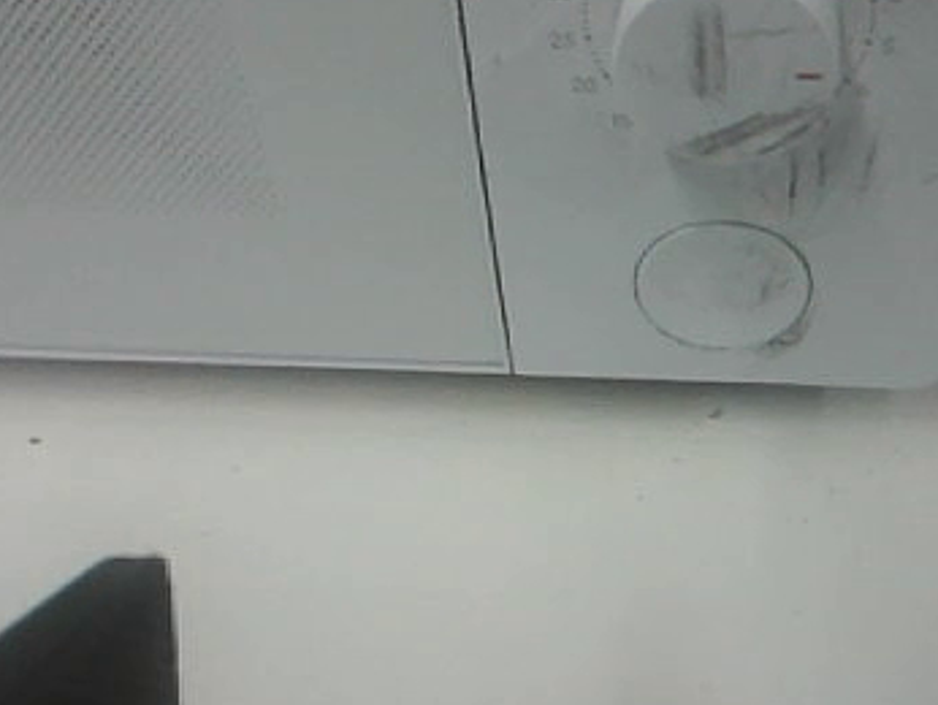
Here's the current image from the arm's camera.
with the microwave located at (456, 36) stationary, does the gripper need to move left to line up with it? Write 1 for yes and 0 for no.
1
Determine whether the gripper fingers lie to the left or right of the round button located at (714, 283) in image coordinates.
left
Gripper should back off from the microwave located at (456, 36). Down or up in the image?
down
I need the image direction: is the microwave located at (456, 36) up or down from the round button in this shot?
up
